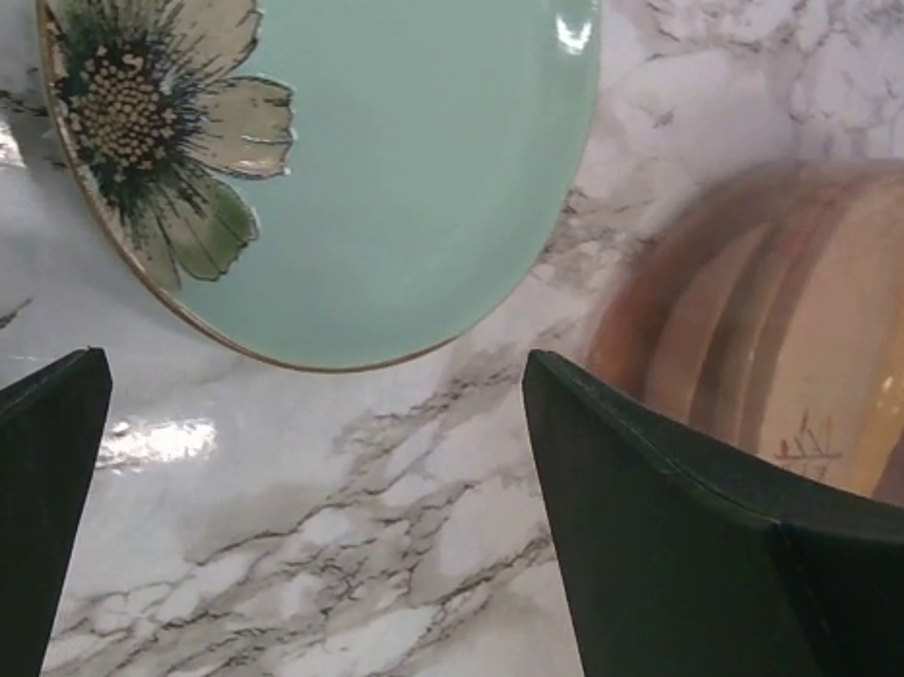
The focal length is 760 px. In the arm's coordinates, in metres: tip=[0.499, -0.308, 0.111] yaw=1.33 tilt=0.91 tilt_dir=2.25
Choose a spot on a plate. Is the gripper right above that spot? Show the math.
Plate: pixel (317, 14)
Going straight down, the gripper lands at: (175, 312)
Gap right in the image ~ 0.055 m
Gap up in the image ~ 0.079 m
Image right, in the arm's axes = (cos(yaw), sin(yaw)) = (cos(1.33), sin(1.33)) = (0.238, 0.971)
Image up, in the arm's axes = (-sin(yaw), cos(yaw)) = (-0.971, 0.238)
Move = gap right * image right + gap up * image up = 0.055 * (0.238, 0.971) + 0.079 * (-0.971, 0.238) = (-0.064, 0.072) m
New position = tip + move = (0.499, -0.308) + (-0.064, 0.072) = (0.435, -0.236) m
Distance to move = sqrt((-0.064)**2 + 0.072**2) = 0.096 m
Lined up (within 0.02 m)? 0.096 >= 0.02, so no
